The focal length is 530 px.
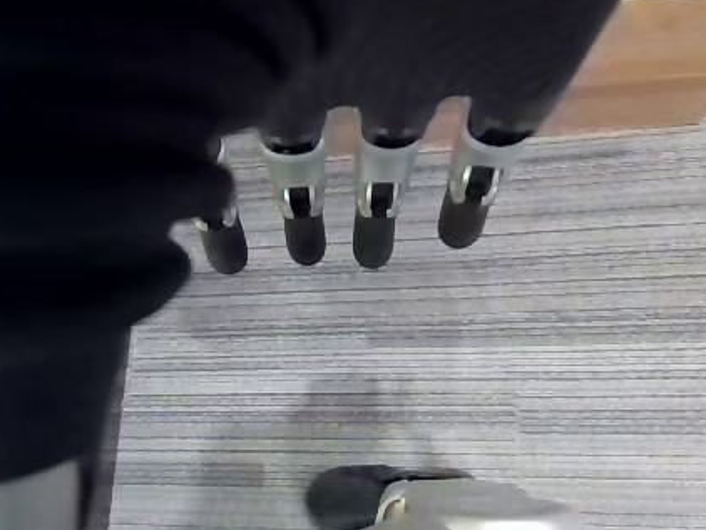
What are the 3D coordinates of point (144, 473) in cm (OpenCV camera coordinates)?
(-23.3, 23.3, 54.6)

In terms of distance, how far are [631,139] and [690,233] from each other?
0.125 meters

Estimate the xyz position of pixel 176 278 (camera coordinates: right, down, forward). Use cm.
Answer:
(-2.1, 0.2, 6.2)

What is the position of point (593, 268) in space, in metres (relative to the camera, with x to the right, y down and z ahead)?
(0.255, 0.007, 0.601)

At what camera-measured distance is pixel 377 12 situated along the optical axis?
7.0cm

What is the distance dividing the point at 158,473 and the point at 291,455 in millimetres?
154

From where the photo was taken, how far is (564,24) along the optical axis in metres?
0.081

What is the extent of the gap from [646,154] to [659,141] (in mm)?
23

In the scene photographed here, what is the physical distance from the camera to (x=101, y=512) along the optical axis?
1.752ft

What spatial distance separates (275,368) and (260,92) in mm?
531

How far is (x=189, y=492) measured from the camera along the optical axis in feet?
1.761

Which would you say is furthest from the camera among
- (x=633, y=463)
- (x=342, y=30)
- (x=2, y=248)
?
(x=633, y=463)

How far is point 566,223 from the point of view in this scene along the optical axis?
0.622 meters

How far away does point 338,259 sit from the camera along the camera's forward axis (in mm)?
618

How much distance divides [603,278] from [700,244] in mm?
106

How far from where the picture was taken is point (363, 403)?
0.555 meters

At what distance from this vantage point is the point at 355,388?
56.1 cm

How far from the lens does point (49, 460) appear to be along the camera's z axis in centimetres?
5.1

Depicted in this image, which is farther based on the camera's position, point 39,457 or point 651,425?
point 651,425

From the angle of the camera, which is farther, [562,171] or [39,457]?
[562,171]

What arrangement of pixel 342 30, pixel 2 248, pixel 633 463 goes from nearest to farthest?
pixel 2 248 → pixel 342 30 → pixel 633 463

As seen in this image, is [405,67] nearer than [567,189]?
Yes

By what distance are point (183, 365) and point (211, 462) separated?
116 millimetres
